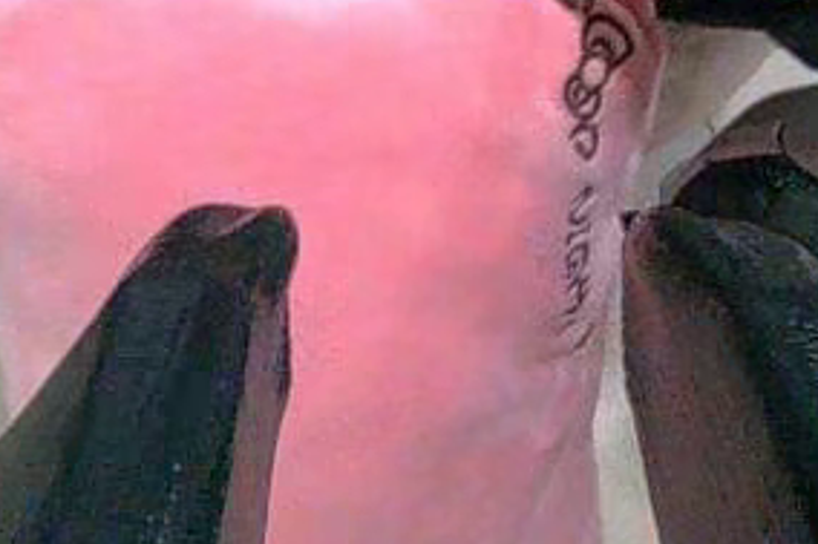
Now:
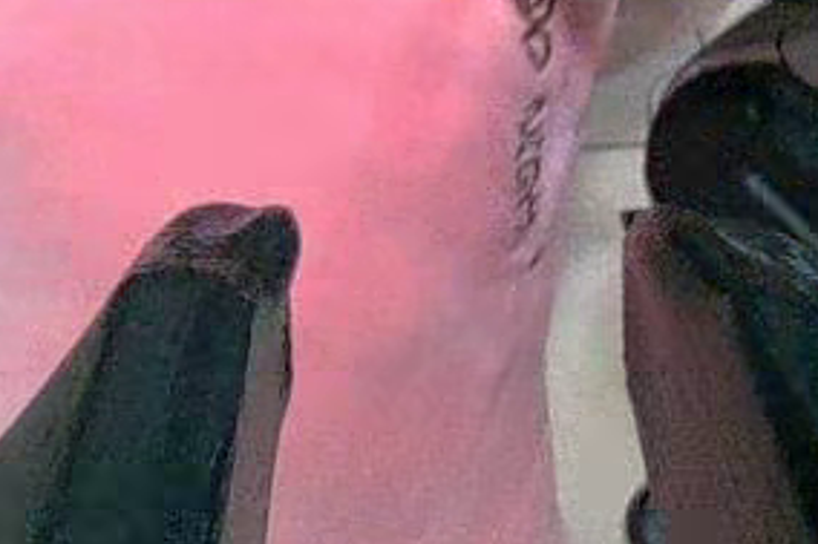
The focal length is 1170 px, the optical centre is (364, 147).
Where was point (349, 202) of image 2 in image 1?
[396, 289]
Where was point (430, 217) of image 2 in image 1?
[471, 301]
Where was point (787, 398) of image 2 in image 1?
on the gripper
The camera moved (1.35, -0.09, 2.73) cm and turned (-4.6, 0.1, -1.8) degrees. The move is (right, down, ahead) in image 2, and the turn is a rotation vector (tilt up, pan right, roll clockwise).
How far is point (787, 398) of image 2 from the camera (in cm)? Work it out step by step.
Match in image 1: it moves with the camera, so can't triangulate
Depth by eye ~ 7.0 cm
